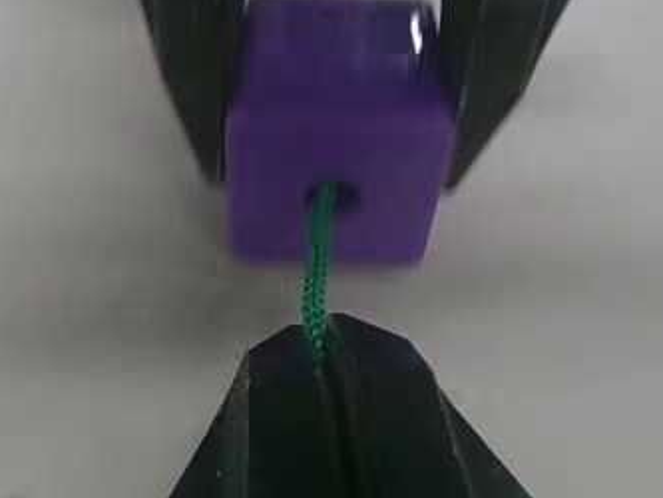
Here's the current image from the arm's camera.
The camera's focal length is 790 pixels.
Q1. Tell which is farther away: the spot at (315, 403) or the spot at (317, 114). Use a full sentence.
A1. Of the spot at (315, 403) and the spot at (317, 114), the camera is farther from the spot at (317, 114).

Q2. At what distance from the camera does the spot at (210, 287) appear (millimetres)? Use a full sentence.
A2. From the lens, the spot at (210, 287) is about 116 millimetres away.

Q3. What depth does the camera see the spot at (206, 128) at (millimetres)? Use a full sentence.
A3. Relative to the camera, the spot at (206, 128) sits at a depth of 101 millimetres.

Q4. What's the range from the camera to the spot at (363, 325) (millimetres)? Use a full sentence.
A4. The estimated depth of the spot at (363, 325) from the camera is 92 millimetres.

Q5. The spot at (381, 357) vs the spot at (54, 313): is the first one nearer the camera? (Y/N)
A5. Y.

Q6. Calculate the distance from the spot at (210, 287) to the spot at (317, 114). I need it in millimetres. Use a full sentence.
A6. A string stretched from the spot at (210, 287) to the spot at (317, 114) would measure 32 millimetres.

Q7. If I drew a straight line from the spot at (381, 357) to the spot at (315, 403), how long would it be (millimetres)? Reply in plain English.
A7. Straight-line distance, the spot at (381, 357) to the spot at (315, 403): 12 millimetres.

